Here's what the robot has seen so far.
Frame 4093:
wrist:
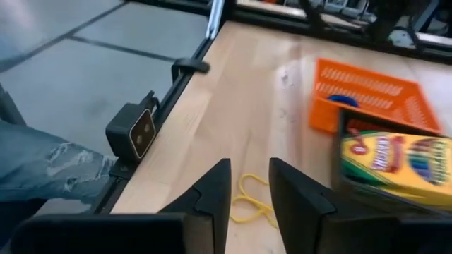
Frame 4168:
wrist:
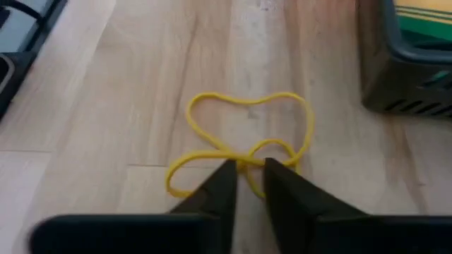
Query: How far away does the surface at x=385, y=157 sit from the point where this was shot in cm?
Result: about 10.6 cm
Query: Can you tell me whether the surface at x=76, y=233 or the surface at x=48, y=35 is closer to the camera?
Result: the surface at x=76, y=233
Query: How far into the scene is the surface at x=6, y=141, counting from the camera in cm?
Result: about 12.7 cm
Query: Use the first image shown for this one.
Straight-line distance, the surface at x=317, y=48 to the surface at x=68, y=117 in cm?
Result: about 128.9 cm
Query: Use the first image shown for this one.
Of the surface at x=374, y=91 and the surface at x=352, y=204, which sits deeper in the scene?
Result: the surface at x=374, y=91
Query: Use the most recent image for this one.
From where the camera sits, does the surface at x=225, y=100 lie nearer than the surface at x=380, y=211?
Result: no
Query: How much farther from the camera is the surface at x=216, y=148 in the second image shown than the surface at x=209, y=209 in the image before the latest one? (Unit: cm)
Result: 5.4 cm
